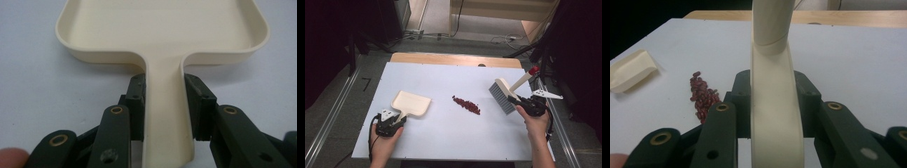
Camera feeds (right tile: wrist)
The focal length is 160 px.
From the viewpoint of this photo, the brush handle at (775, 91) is 8.6 centimeters away.
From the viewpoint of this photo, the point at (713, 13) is 59.6 centimeters away.
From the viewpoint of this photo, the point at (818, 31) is 32.9 centimeters away.
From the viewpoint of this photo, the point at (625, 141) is 26.3 centimeters away.
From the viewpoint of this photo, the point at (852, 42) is 28.4 centimeters away.
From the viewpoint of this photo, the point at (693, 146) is 6.6 centimeters away.
